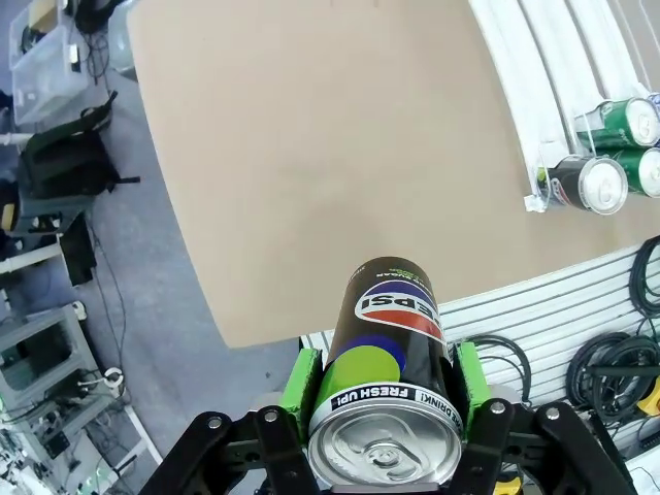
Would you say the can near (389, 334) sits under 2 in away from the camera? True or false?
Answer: false
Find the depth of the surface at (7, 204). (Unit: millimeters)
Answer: Approximately 1154 mm.
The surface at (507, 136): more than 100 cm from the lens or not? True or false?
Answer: false
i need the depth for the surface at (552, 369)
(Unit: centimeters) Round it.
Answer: It's roughly 62 cm from the lens.
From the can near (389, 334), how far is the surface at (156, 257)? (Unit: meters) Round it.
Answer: It's about 1.66 m.
